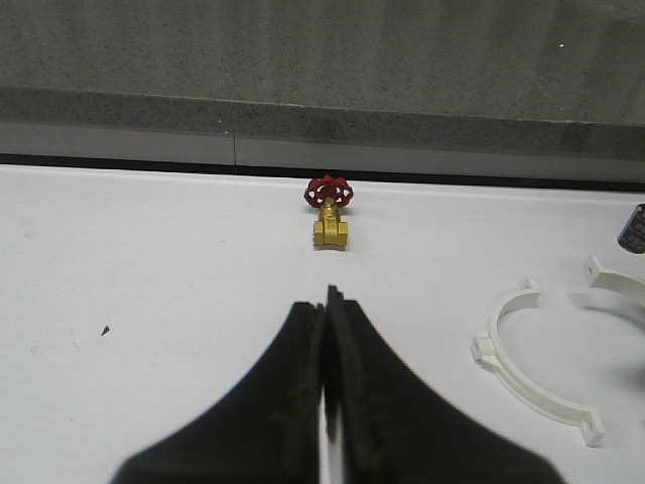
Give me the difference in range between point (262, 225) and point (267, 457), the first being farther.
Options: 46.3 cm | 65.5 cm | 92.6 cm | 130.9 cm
46.3 cm

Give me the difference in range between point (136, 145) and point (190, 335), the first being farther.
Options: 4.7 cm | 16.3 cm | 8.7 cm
16.3 cm

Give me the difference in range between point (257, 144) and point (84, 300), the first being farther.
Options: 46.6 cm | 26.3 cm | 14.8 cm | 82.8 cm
14.8 cm

